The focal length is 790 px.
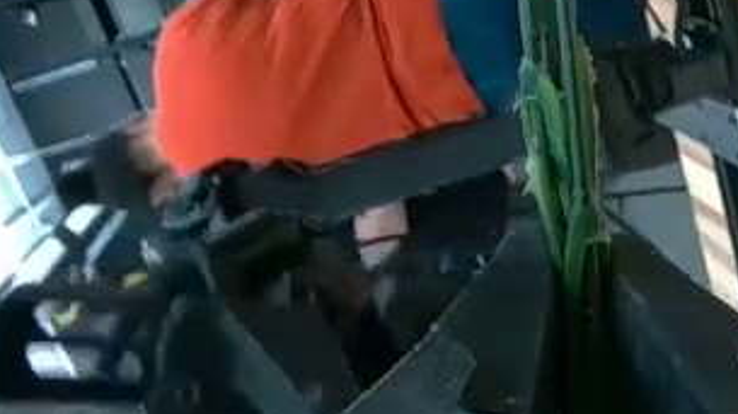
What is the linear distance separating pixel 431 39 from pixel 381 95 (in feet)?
0.44

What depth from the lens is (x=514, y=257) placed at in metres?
0.10

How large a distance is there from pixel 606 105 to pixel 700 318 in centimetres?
47.3

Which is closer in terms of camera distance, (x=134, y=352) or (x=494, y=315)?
(x=494, y=315)

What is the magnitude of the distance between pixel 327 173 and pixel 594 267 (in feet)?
1.61

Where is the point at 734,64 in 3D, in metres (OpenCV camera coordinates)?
(0.262, -0.102, 0.523)

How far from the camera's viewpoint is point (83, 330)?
0.610 ft

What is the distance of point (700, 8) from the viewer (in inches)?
21.19

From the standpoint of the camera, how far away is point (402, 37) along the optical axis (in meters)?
1.31

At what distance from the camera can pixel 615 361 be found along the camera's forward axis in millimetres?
86

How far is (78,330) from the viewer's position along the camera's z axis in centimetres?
18.6

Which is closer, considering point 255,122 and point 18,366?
point 18,366

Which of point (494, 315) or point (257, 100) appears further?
point (257, 100)

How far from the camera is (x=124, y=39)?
14.664 ft

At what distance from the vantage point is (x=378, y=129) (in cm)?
139.2

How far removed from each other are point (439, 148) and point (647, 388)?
477mm

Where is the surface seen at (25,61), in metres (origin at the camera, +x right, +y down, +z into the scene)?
(-1.838, -0.805, 4.567)

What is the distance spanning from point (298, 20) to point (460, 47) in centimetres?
28.2

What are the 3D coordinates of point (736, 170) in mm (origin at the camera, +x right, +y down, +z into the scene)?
(297, -28, 595)

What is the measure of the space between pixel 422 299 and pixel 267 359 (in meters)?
0.07

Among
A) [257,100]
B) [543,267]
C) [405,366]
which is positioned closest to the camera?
[405,366]

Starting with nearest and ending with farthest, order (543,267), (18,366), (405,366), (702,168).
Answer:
1. (405,366)
2. (543,267)
3. (18,366)
4. (702,168)

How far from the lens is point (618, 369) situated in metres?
0.09
